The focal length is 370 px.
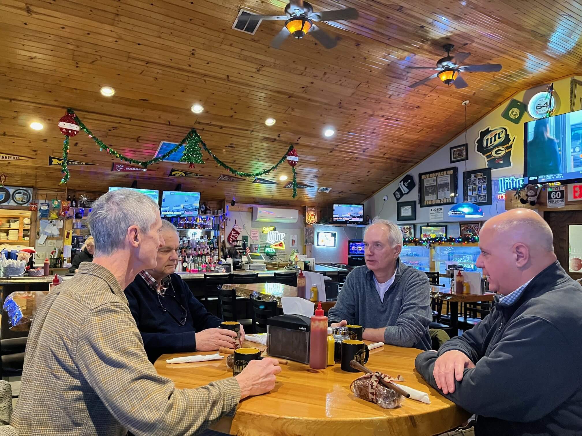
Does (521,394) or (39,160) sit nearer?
(521,394)

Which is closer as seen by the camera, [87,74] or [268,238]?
[87,74]

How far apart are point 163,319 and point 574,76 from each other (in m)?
7.68

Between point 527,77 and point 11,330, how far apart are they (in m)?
8.13

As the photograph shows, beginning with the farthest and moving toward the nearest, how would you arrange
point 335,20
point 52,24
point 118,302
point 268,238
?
point 268,238, point 52,24, point 335,20, point 118,302

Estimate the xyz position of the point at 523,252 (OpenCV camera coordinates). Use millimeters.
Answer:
(881, 132, 1421)

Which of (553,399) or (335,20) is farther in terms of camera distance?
(335,20)

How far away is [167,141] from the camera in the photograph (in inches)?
274

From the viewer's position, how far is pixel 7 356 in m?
2.91

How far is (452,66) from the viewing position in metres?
5.36

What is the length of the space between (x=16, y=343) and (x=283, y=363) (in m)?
2.68

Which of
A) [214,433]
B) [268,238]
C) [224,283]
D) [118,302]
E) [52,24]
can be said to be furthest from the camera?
[268,238]

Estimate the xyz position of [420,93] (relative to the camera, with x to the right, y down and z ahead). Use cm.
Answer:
(235, -225, 679)

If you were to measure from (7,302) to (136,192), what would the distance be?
267 centimetres

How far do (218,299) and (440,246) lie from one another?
5.57 metres

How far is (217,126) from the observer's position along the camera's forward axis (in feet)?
22.5

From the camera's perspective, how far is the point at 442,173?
8.82 metres

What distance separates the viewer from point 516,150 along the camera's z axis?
7336mm

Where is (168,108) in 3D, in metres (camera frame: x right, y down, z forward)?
(-2.01, -1.80, 6.16)

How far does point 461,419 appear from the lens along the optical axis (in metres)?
1.26

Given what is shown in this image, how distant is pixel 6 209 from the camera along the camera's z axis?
24.5 ft

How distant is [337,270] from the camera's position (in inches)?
330

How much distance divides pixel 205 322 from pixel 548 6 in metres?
5.42
